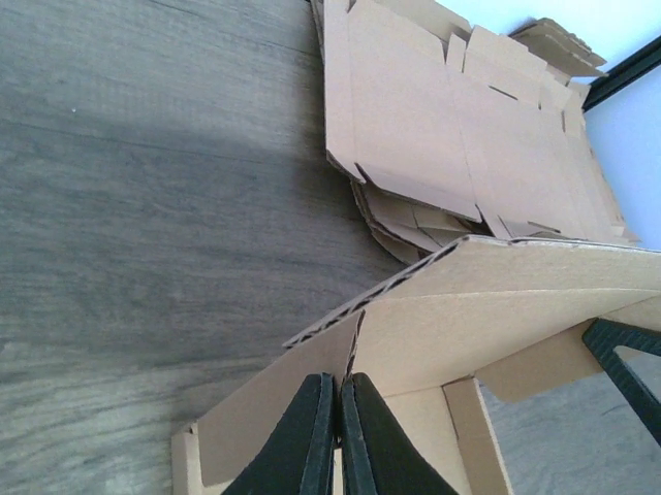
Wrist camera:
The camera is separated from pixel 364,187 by 332mm.
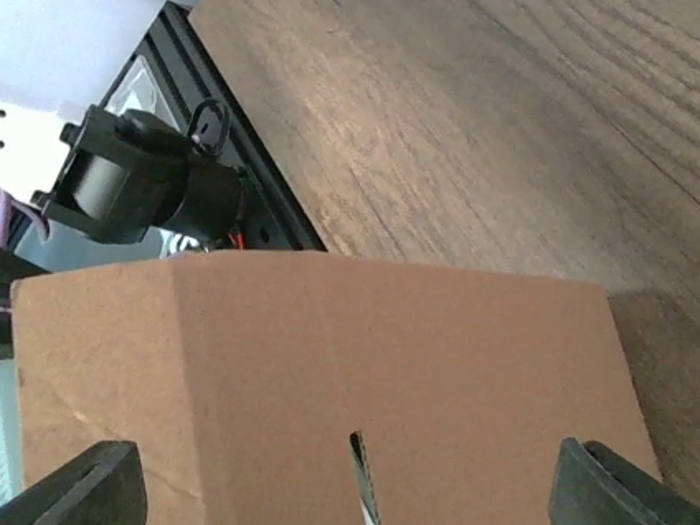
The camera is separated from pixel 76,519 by 76mm.
